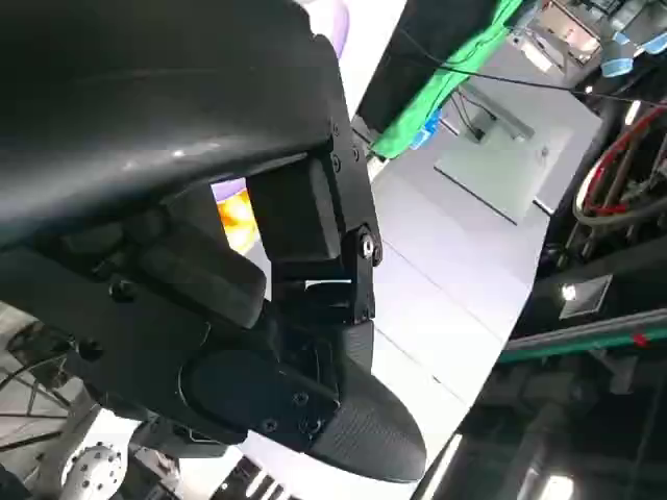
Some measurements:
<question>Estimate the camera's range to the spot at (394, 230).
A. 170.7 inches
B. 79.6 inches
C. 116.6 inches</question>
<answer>B. 79.6 inches</answer>
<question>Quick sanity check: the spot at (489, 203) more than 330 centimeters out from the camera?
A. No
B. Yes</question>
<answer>A. No</answer>
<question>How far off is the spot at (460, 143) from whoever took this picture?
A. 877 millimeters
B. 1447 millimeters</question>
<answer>B. 1447 millimeters</answer>
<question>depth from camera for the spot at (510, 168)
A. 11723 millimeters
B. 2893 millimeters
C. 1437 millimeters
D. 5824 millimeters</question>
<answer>C. 1437 millimeters</answer>
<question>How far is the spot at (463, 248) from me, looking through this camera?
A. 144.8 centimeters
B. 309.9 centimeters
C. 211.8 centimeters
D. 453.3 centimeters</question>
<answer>C. 211.8 centimeters</answer>
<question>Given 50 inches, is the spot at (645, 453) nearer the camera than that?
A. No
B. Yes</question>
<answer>A. No</answer>
